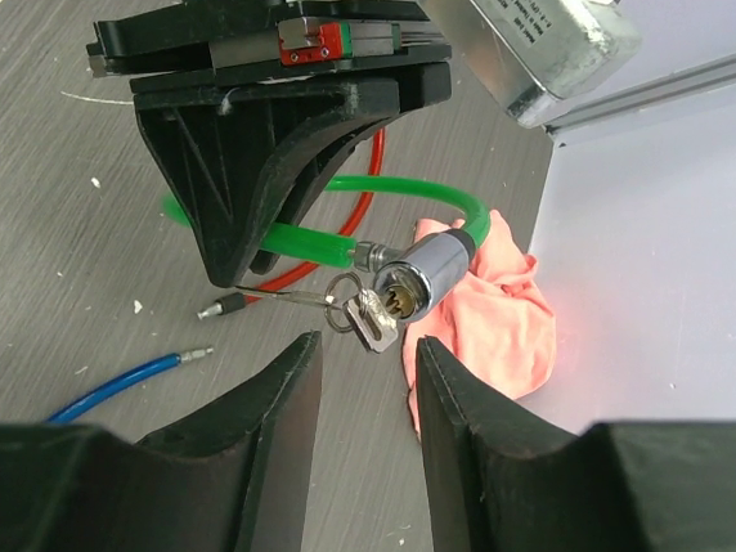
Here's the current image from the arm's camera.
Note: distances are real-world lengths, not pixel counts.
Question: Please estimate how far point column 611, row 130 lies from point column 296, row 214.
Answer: Somewhere around 83.2cm.

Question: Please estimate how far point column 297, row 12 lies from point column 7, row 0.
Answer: Somewhere around 39.3cm.

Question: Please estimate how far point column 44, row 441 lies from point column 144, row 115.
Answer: Somewhere around 17.4cm.

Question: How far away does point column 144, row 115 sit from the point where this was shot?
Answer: 18.2cm from the camera.

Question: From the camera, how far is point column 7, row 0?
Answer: Somewhere near 38.4cm.

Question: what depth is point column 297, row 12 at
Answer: Around 12.1cm.

